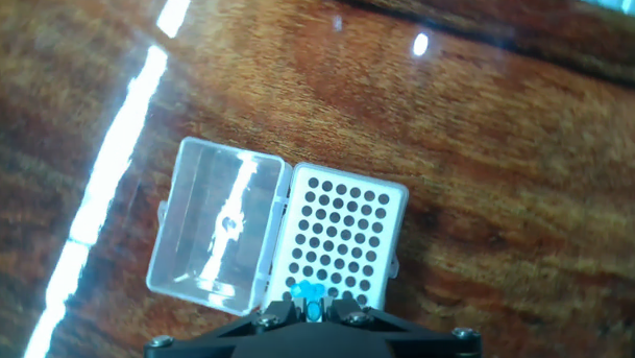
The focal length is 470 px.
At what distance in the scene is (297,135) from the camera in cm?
40.4

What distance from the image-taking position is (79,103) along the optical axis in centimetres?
41.7

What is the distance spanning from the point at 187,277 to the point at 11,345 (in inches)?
6.44

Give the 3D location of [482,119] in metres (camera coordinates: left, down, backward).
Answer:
(-0.138, -0.050, -0.395)

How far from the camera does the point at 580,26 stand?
0.394 meters

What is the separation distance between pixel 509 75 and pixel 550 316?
0.200 m

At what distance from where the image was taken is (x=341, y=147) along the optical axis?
15.78 inches

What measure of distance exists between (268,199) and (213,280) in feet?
0.269

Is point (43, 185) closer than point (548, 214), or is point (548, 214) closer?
point (548, 214)

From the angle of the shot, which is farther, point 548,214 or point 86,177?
point 86,177

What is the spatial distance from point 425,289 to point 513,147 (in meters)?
0.138

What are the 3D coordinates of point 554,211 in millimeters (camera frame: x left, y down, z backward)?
(-194, 26, -387)

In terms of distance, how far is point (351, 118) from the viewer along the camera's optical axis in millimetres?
402

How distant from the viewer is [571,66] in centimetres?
39.2

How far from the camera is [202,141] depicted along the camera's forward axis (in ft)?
1.324

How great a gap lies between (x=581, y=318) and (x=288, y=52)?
32.7cm

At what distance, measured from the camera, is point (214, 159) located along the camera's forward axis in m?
0.405

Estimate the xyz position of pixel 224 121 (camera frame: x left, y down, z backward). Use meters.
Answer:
(0.080, -0.050, -0.408)

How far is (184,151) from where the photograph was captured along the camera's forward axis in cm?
40.0

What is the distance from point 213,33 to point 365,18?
13.3 centimetres
